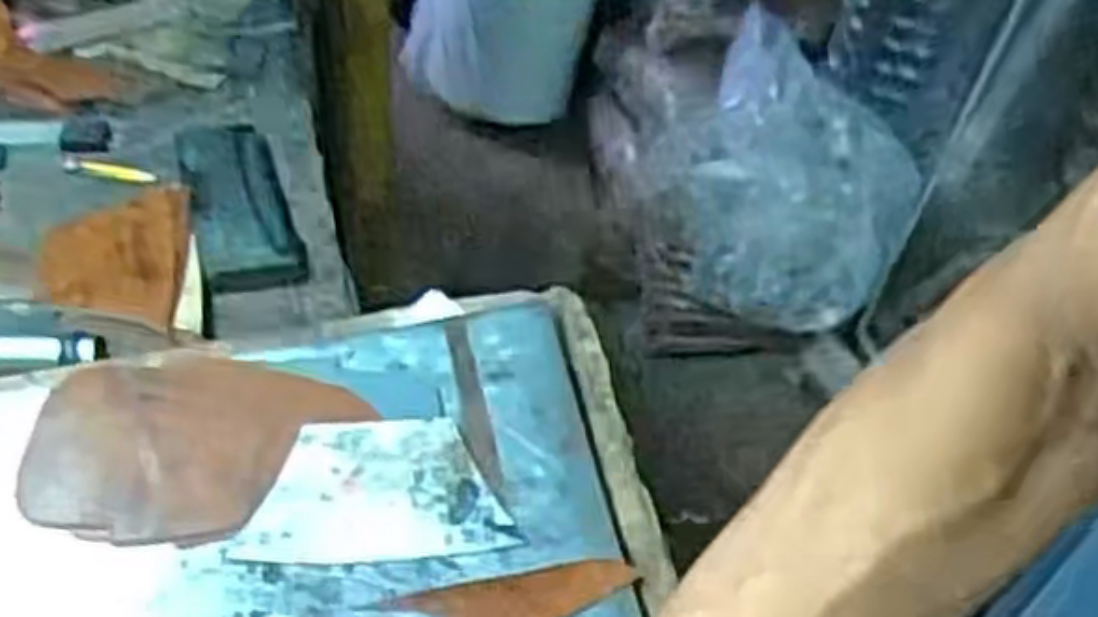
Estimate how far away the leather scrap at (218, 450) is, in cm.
60.1
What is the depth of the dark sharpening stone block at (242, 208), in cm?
75.4
